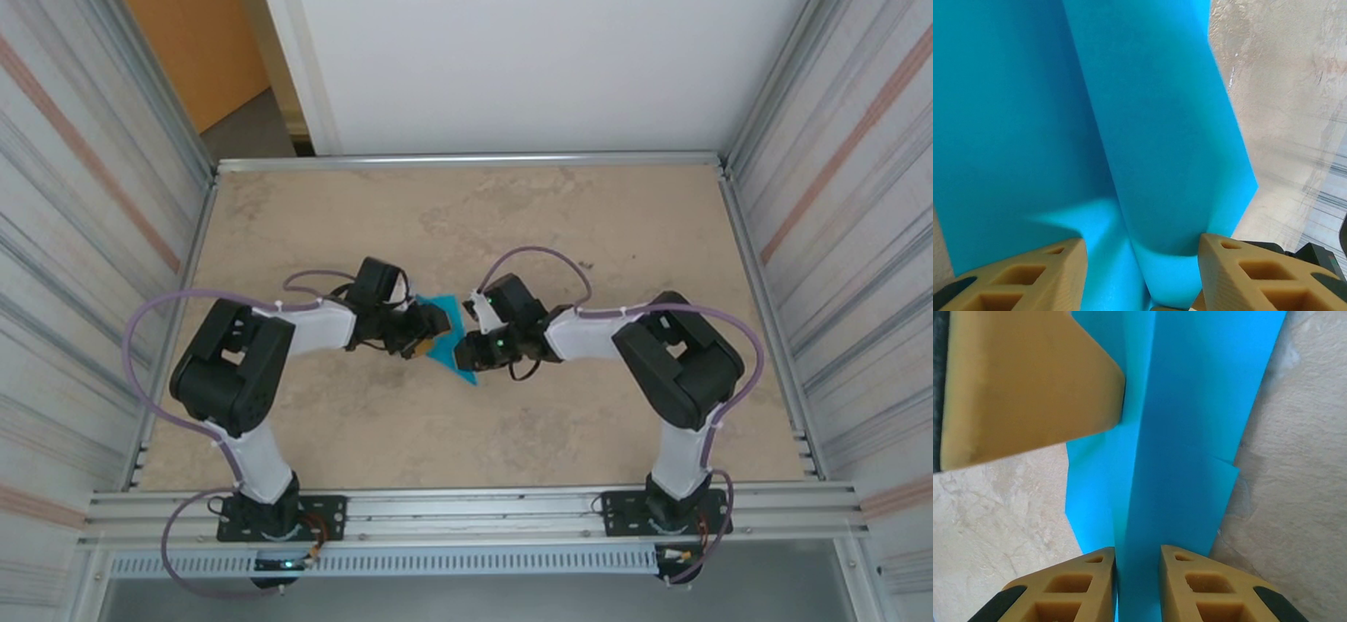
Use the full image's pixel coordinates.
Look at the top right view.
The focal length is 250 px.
| tool-frame planar TCP move to the paper located at (1147,129) | right 0.2 centimeters, then up 4.5 centimeters |
